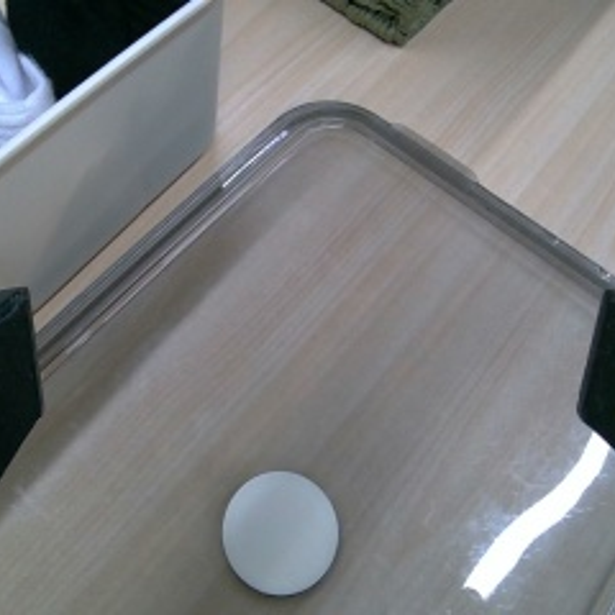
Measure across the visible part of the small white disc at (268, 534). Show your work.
Physical size ≈ 3.4 cm
Edges: (224, 534), (336, 534)
Size in the image = 336 − 224 = 112 px
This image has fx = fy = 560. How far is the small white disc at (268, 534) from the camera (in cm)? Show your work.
Distance = focal length × physical size / size in the image = 560 × 3.4 / 112 = 17.0 cm
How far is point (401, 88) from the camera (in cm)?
24.6
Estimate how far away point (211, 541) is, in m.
0.171
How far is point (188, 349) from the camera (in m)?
0.194
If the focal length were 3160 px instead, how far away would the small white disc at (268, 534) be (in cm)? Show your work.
Distance = focal length × physical size / size in the image = 3160 × 3.4 / 112 = 95.9 cm
